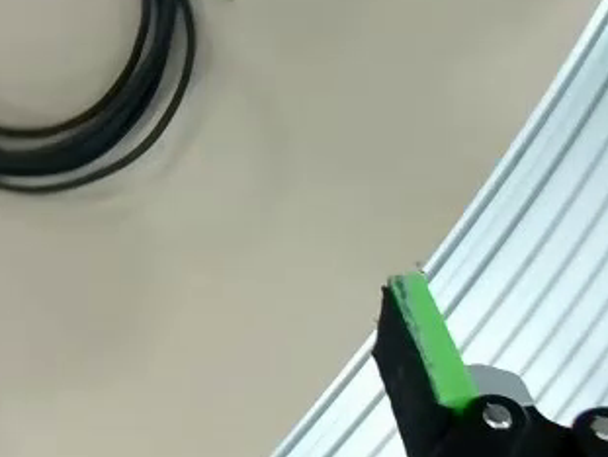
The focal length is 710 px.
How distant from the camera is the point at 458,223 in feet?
1.185

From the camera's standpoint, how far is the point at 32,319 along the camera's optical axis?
12.94 inches

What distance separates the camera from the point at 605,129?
53.1 centimetres

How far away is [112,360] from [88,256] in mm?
54

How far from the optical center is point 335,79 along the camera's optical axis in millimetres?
337

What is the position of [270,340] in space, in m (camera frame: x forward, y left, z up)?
(0.353, 0.016, -0.056)

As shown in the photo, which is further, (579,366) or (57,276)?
(579,366)

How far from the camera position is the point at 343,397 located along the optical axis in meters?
0.527

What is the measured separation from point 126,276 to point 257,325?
69 millimetres

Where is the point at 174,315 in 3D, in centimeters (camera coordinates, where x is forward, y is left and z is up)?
(34.1, 6.2, -4.3)

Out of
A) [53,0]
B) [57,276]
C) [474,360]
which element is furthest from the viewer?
[474,360]

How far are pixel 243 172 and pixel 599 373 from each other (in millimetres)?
402

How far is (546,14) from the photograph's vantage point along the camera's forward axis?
35.2cm

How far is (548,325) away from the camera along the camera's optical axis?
1.810 feet

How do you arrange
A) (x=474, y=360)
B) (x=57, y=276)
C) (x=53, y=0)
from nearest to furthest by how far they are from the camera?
(x=53, y=0)
(x=57, y=276)
(x=474, y=360)

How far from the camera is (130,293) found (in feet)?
1.101

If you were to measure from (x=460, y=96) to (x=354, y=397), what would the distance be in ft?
0.872

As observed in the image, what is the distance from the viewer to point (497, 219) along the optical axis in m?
0.525

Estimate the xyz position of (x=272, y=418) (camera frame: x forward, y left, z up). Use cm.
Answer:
(36.1, 1.4, -9.9)

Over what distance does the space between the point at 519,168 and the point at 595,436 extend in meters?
0.440

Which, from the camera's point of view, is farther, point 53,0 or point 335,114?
point 335,114

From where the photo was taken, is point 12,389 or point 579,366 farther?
point 579,366

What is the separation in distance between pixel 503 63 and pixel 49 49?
8.93 inches
